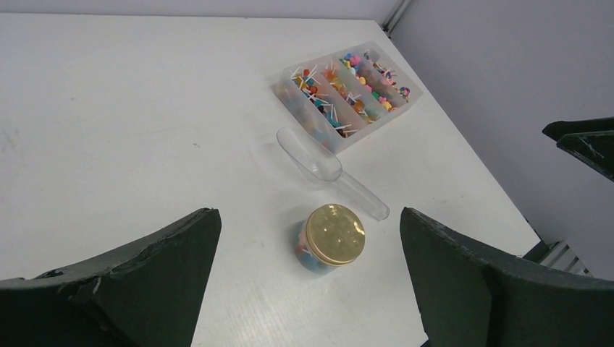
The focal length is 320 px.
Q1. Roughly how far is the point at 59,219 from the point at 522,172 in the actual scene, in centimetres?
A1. approximately 89.7cm

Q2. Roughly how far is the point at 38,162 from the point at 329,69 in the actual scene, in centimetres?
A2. approximately 50.2cm

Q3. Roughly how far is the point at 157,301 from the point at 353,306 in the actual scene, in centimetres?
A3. approximately 40.0cm

